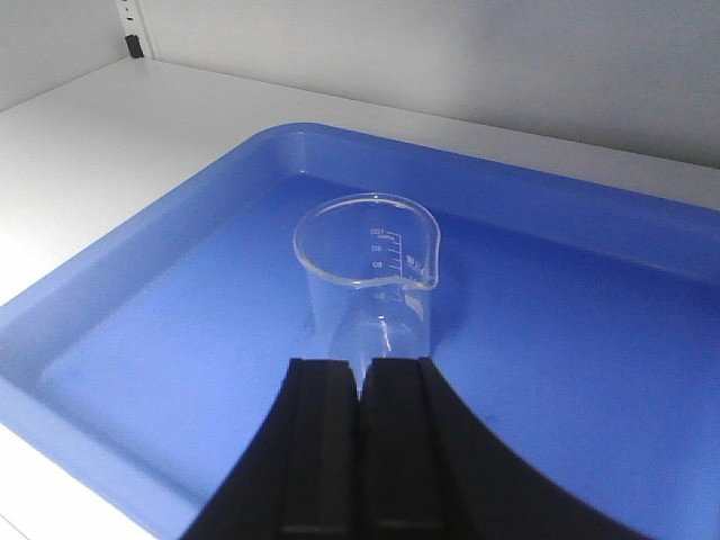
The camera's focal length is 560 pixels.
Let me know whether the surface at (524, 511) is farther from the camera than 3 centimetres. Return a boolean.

True

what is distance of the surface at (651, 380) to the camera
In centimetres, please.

25.2 centimetres.

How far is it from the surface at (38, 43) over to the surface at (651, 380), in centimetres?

58.1 centimetres.

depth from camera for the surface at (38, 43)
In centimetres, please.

53.3 centimetres.

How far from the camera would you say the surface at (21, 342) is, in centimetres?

26.0 centimetres.

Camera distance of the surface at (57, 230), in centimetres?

36.6 centimetres.

